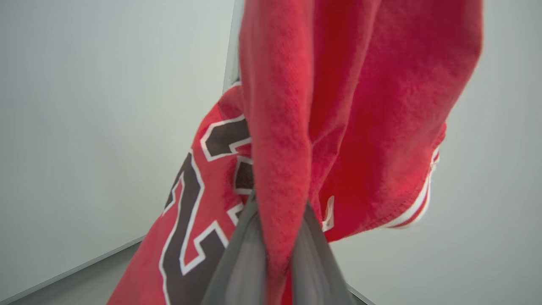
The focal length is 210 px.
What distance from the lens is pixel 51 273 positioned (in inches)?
17.76

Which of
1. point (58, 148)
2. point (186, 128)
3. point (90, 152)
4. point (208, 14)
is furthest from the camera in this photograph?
point (186, 128)

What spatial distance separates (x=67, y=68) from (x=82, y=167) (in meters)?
0.194

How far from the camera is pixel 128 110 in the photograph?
0.436m

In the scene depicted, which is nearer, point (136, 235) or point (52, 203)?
point (52, 203)

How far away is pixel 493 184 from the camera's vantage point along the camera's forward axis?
1.295ft

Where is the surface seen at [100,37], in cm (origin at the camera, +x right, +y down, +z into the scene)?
(-30.7, -20.7, 35.7)

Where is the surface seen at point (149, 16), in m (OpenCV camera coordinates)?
(-0.236, -0.262, 0.390)

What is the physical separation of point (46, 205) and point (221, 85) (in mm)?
475

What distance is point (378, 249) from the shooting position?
1.811 feet

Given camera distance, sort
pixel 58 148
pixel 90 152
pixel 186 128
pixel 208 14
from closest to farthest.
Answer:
pixel 58 148 < pixel 90 152 < pixel 208 14 < pixel 186 128

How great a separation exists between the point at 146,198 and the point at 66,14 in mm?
443

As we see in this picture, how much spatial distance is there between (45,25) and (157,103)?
22.0 cm

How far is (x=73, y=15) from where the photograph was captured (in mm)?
347

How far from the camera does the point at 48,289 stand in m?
0.484

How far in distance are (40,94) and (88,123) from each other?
0.083 metres

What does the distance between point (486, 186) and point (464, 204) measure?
56 mm

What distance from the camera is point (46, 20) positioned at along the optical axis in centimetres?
31.1

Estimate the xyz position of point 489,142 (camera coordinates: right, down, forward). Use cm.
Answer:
(42.7, -1.7, 38.5)

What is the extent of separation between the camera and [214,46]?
525mm

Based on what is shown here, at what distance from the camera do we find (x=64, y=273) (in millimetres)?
481

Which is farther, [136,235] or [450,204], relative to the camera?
[136,235]

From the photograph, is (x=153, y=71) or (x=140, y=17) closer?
(x=140, y=17)
